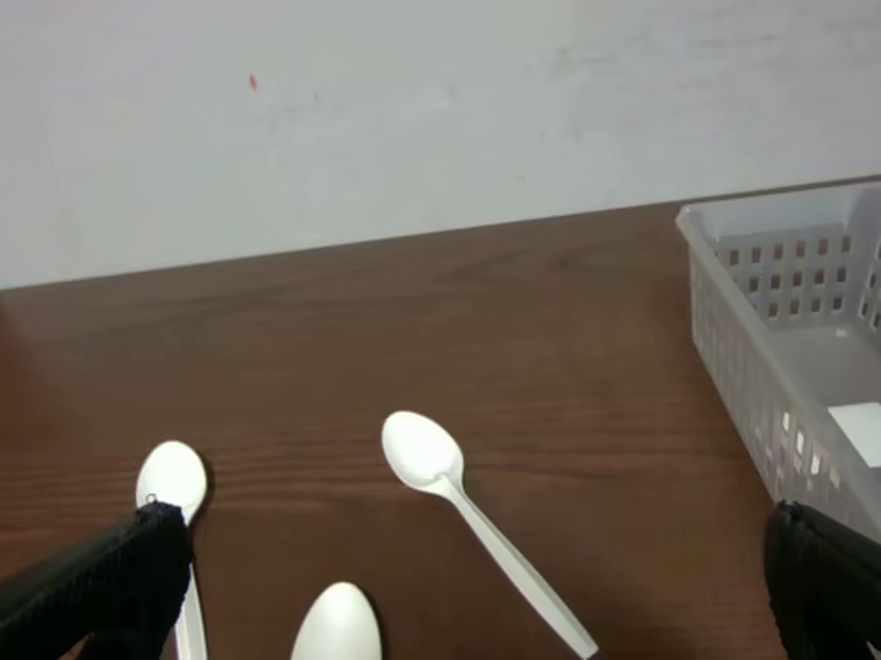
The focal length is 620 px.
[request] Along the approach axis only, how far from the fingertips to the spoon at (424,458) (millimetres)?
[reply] 194 millimetres more.
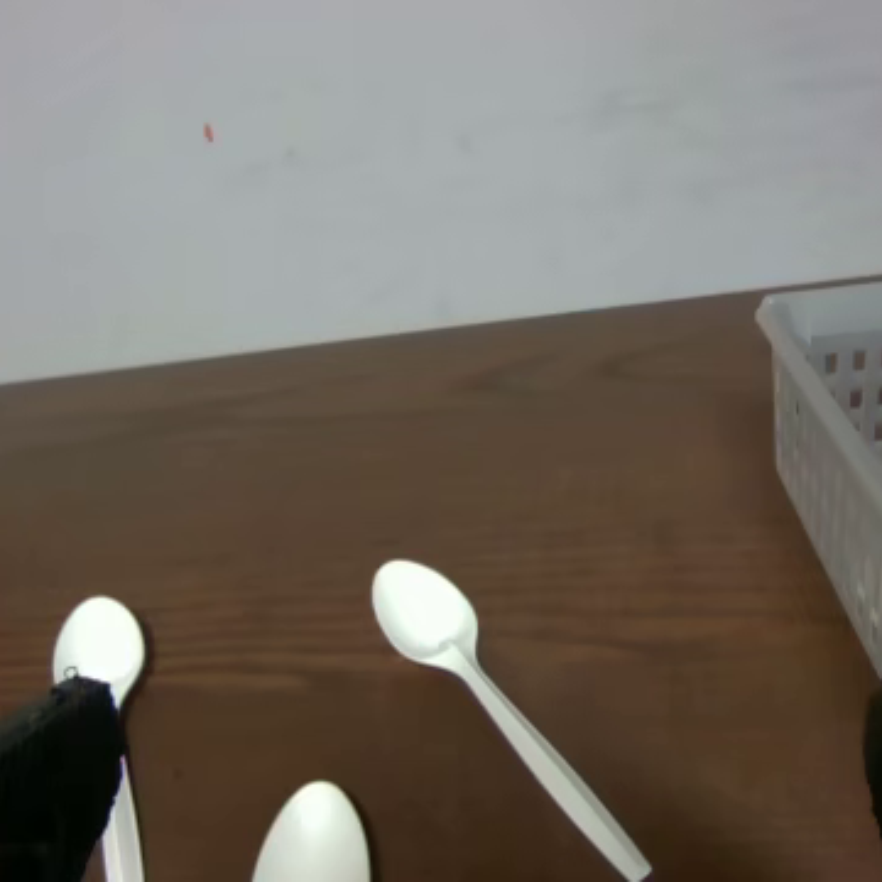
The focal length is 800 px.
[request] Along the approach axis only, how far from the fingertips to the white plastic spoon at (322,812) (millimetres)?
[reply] 112 millimetres more.
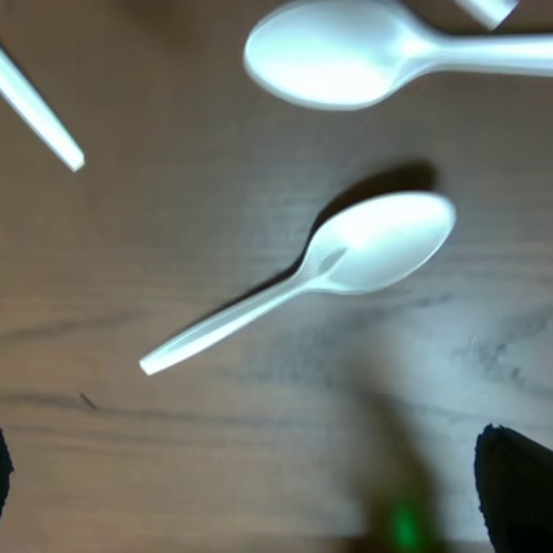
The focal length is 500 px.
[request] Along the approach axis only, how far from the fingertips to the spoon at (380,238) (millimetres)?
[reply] 121 millimetres more.
